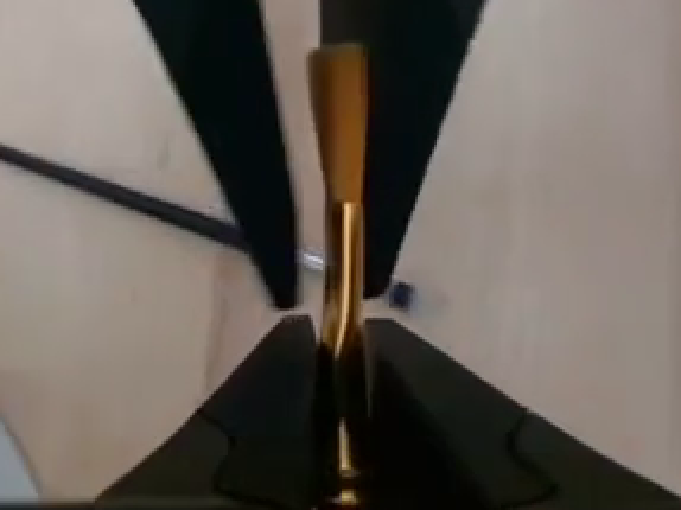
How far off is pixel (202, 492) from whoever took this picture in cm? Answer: approx. 6.1 cm
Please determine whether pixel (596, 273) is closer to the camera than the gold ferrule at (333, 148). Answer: no
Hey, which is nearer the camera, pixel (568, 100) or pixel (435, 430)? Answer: pixel (435, 430)
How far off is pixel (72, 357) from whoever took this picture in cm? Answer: approx. 22.3 cm
